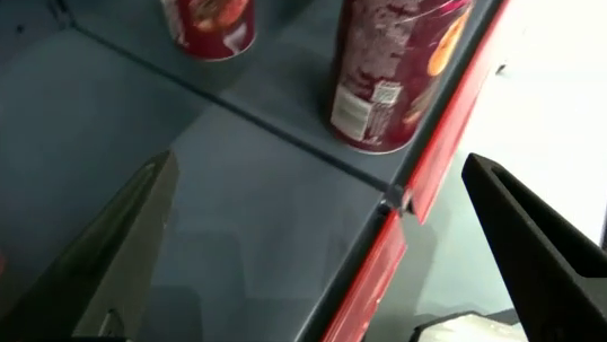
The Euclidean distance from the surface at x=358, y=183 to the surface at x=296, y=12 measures one hundred seventy-seven millimetres.
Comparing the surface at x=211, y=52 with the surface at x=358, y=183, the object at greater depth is the surface at x=211, y=52.
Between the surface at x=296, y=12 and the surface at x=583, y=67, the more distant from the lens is the surface at x=583, y=67.
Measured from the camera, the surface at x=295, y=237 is two hundred fifteen millimetres away.
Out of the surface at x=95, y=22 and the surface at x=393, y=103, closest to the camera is the surface at x=393, y=103.
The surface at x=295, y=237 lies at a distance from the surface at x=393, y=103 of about ninety-four millimetres.
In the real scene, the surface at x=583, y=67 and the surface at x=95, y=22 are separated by one thousand eight hundred thirty-eight millimetres, point to point.
